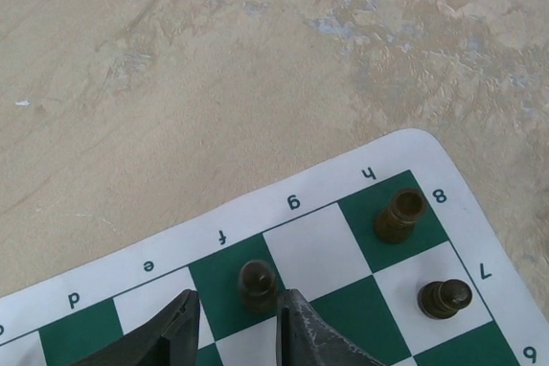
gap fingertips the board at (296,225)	2 in
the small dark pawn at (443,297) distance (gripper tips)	3 in
